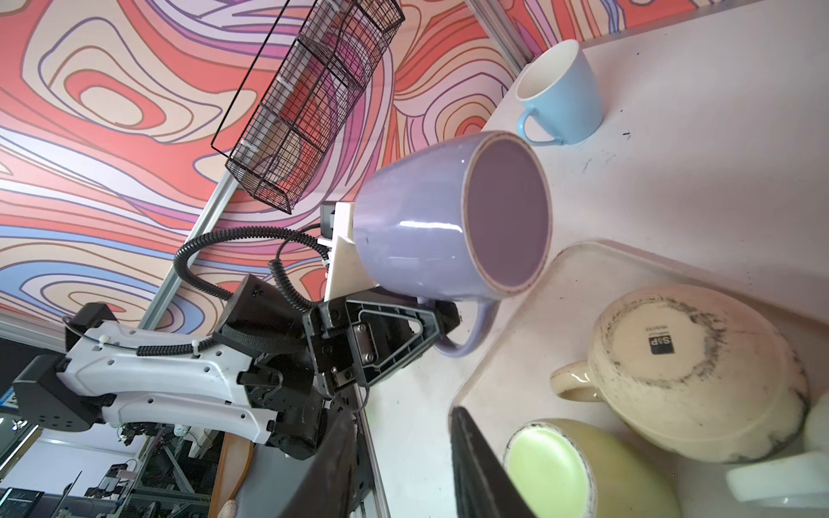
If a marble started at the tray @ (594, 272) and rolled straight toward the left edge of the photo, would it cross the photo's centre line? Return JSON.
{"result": "yes"}

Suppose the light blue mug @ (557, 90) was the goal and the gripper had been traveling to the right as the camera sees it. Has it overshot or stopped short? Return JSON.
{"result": "stopped short"}

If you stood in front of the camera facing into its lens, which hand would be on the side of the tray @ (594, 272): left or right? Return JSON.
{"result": "left"}

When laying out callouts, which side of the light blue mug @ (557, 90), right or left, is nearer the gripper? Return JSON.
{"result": "left"}

